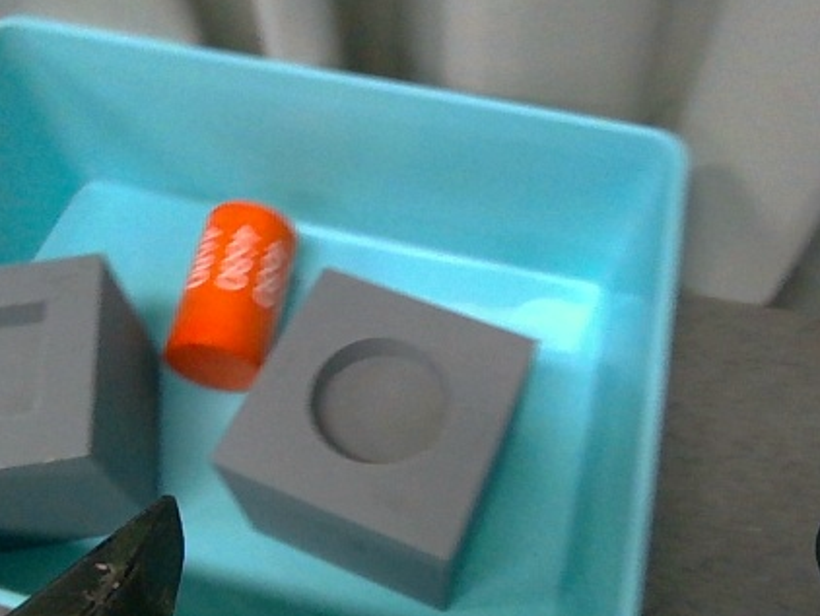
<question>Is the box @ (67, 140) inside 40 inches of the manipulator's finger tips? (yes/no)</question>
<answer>Yes</answer>
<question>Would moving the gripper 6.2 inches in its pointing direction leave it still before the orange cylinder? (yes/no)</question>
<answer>Yes</answer>
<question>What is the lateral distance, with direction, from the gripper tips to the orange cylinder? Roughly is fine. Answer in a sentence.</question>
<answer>The arm's lateral step to align the jaws with the orange cylinder is 4 inches to the left.</answer>
